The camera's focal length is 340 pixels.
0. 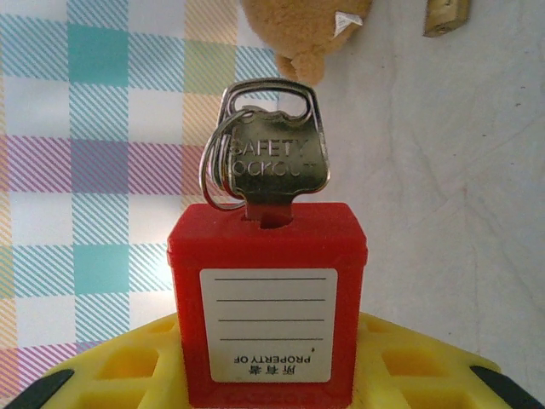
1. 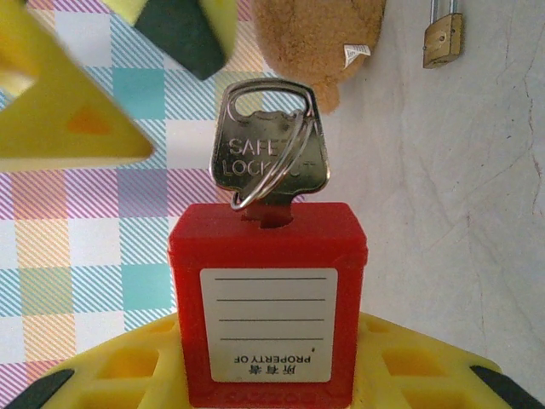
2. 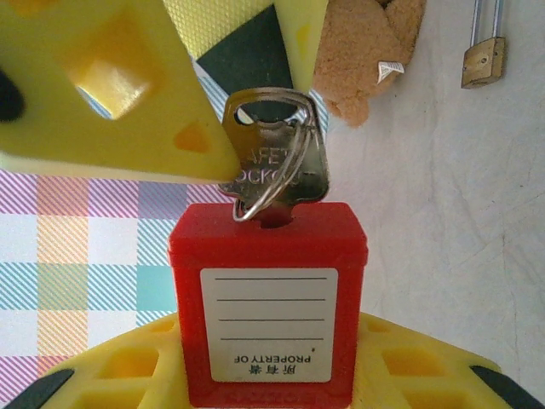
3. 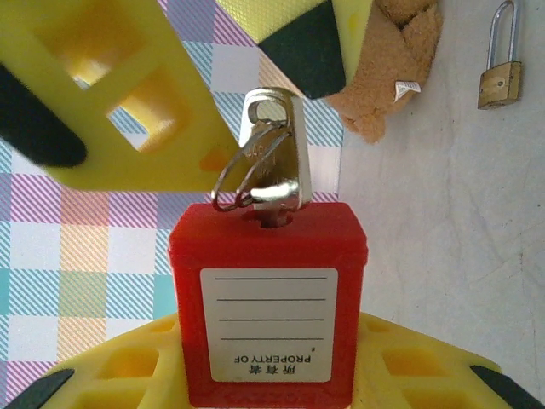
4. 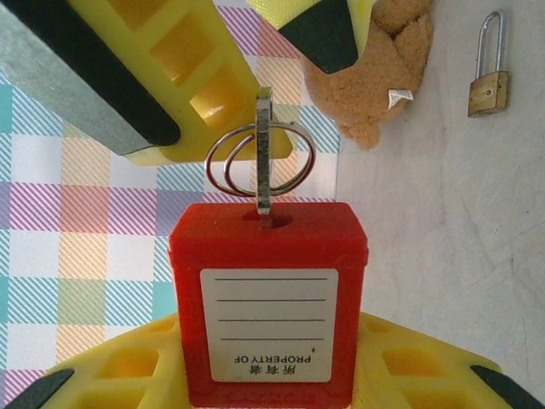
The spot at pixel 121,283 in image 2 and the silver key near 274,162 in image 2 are 25.2 inches apart.
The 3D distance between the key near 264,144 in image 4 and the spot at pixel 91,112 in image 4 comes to 1.2 inches.
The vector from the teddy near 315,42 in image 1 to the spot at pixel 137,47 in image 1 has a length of 15.8 inches.
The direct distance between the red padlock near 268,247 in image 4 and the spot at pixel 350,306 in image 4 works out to 0.8 inches.
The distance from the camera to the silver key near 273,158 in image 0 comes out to 2.7 inches.
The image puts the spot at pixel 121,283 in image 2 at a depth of 24.5 inches.
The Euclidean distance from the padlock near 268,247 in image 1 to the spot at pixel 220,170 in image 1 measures 0.7 inches.
